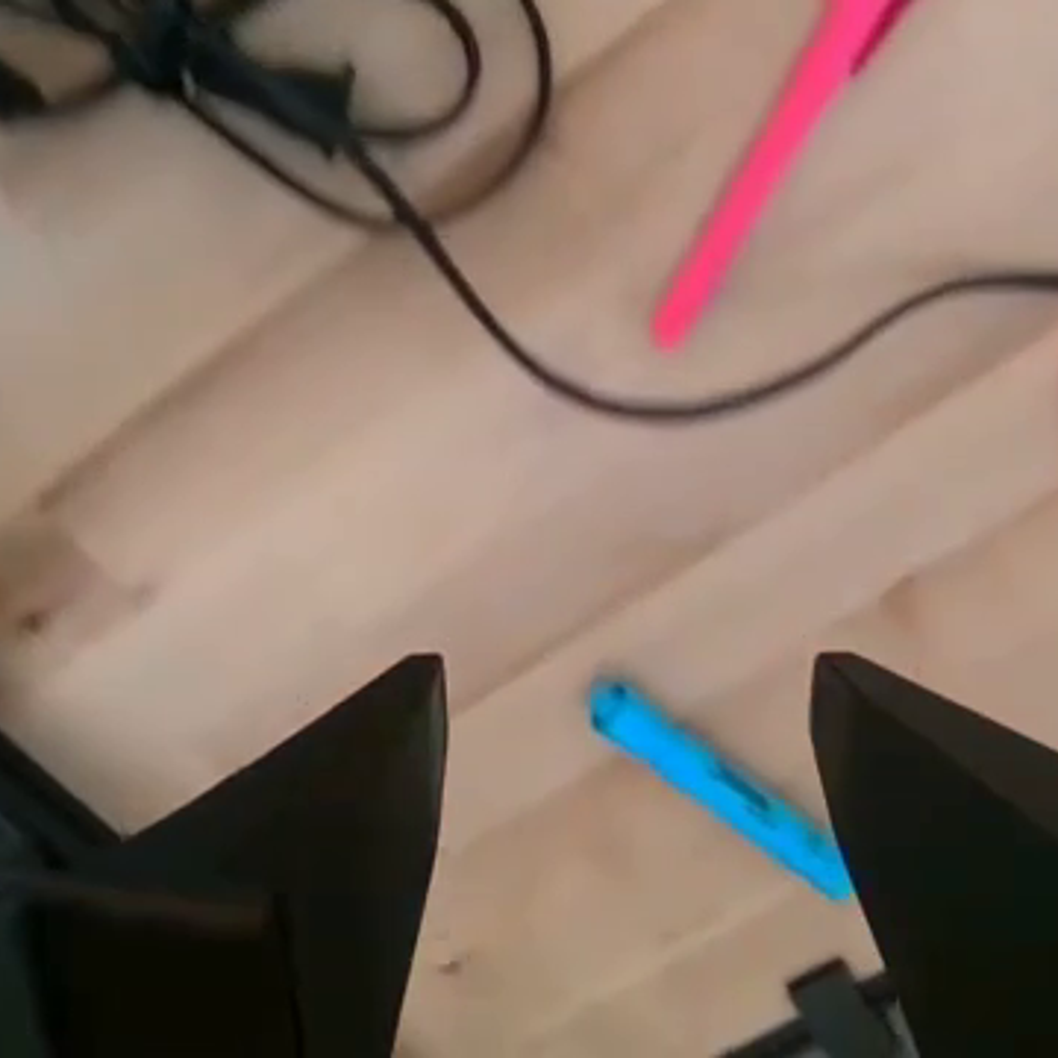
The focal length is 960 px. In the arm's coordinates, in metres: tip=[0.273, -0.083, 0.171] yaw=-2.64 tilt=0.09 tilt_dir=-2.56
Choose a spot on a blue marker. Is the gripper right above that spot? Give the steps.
Blue marker: pixel (718, 792)
Going straight down, the gripper lands at: (533, 394)
Error right in the image ≈ 0.061 m
Error up in the image ≈ -0.134 m
Image right, in the arm's axes = (cos(yaw), sin(yaw)) = (cos(-2.64), sin(-2.64)) = (-0.877, -0.481)
Image up, in the arm's axes = (-sin(yaw), cos(yaw)) = (0.481, -0.877)
Move = error right × image right + error up × image up = 0.061 × (-0.877, -0.481) + (-0.134) × (0.481, -0.877) = (-0.118, 0.088) m
Goal = tip + move = (0.273, -0.083) + (-0.118, 0.088) = (0.155, 0.005) m
Distance to move = √((-0.118)² + 0.088²) = 0.147 m
Lined up (within 0.02 m)? 0.147 ≥ 0.02, so no
